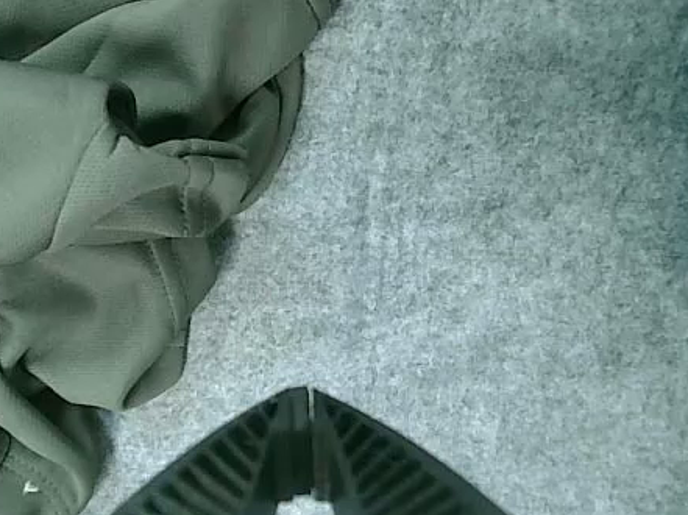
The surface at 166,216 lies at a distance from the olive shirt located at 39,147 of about 0.03 m.
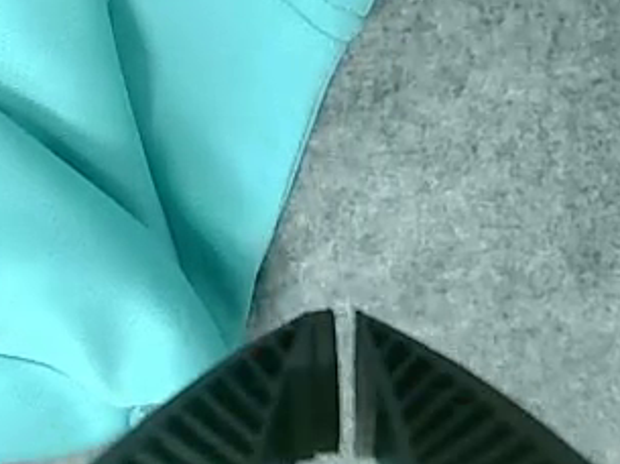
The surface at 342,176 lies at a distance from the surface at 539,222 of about 0.04 m.
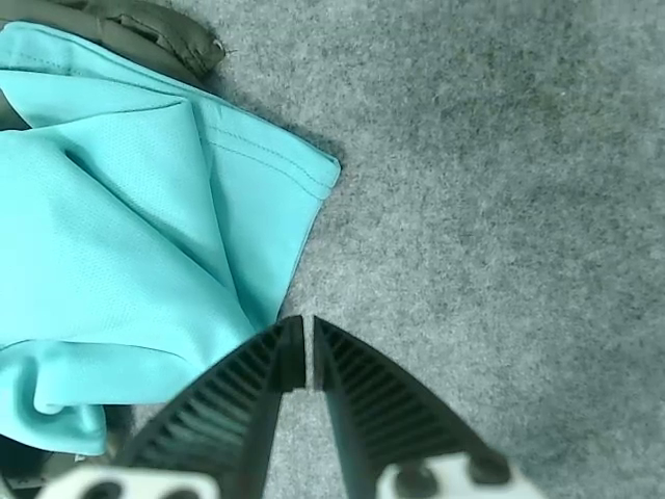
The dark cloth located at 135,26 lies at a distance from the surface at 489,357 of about 0.18 m.
